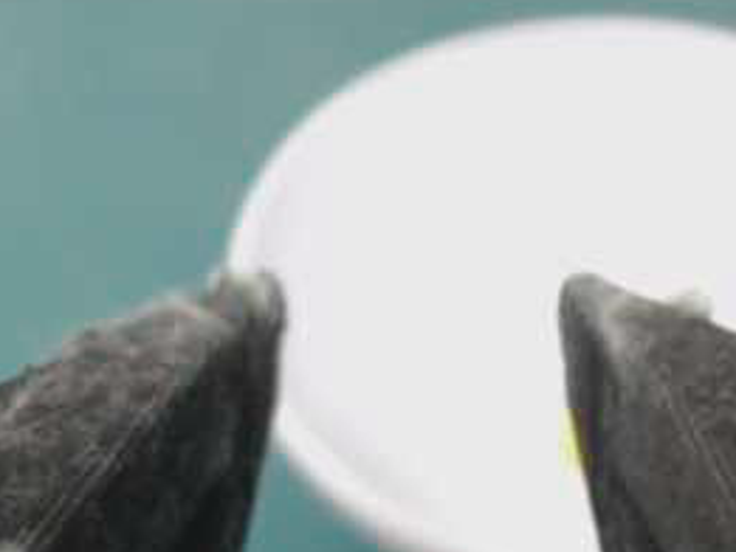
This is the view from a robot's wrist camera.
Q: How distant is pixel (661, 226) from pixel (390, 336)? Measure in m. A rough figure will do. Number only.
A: 0.08
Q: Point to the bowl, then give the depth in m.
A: (695, 173), 0.44 meters
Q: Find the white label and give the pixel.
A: No white label in view
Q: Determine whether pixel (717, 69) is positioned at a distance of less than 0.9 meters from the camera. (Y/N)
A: Y
